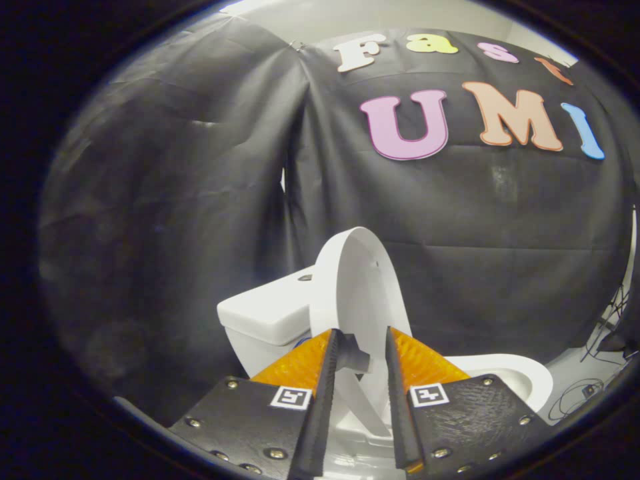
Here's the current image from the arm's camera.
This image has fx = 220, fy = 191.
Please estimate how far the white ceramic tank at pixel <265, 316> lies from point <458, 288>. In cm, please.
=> about 65.2 cm
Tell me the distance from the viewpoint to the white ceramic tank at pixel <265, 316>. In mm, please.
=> about 221 mm
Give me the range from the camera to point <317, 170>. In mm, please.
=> about 759 mm
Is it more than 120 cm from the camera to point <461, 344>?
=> no
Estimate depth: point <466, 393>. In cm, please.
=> about 4.8 cm
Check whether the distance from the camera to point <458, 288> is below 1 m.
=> yes
